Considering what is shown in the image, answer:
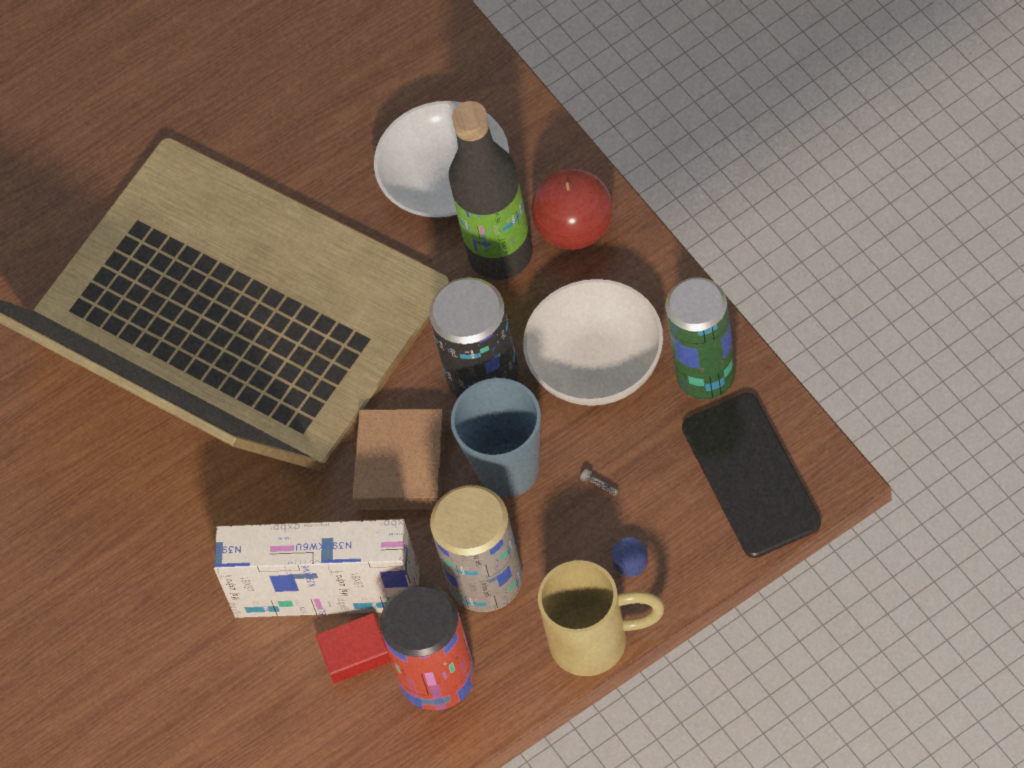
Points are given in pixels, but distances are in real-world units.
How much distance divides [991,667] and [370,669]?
1.11 m

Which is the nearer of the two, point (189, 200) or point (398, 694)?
point (398, 694)

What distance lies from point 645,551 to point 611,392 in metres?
0.17

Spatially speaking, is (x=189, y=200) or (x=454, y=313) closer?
(x=454, y=313)

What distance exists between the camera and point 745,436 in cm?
315.2

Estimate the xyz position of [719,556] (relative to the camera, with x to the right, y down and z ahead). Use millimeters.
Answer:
(180, 150, 3109)

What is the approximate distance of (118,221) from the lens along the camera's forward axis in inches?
131.07

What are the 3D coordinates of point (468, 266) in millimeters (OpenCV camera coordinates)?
(-40, -108, 3277)

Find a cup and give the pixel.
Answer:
(499,434)

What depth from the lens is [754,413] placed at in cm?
316.2

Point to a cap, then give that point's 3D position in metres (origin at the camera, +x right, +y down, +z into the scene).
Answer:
[629,557], at (0.102, 0.150, 3.099)

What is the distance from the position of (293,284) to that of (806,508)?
1.720 ft

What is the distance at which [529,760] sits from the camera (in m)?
3.99

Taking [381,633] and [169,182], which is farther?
[169,182]

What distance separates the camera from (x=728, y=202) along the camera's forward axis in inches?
169.67

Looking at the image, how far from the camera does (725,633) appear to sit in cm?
404.0

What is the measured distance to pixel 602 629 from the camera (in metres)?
3.00

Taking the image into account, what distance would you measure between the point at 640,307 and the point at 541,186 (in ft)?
0.48

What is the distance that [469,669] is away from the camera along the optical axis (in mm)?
3048
